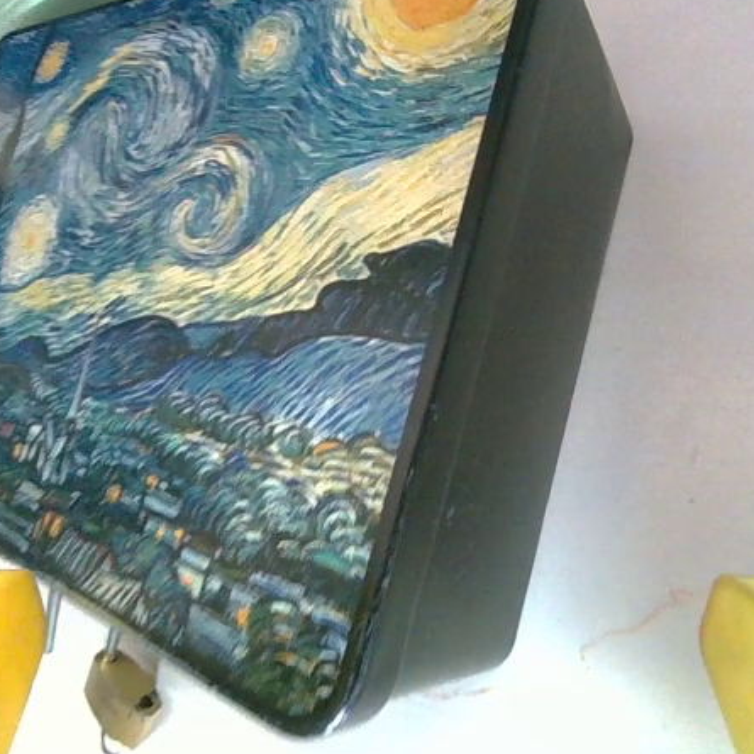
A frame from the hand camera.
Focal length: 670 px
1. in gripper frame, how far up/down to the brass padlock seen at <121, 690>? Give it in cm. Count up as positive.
-13.2
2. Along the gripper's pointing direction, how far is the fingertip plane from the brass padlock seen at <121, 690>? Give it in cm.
8.6
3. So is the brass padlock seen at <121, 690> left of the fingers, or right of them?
left
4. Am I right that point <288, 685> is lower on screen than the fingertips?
yes
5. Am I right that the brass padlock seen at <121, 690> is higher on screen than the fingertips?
no
